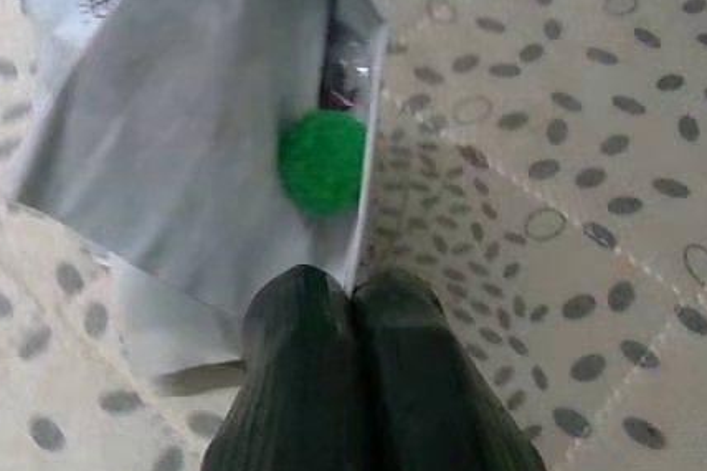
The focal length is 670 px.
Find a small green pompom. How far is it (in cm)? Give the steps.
Position in the image: (321, 149)
Endpoints: (316, 215), (325, 111)
Apparent size = √((325 − 316)² + (215 − 111)²) = 104 px
True size ≈ 2.0 cm
Distance = focal length × true size / apparent size = 670 × 2.0 / 104 = 12.9 cm
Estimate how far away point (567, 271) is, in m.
0.16
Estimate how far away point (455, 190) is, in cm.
16.9
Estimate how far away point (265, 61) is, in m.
0.11
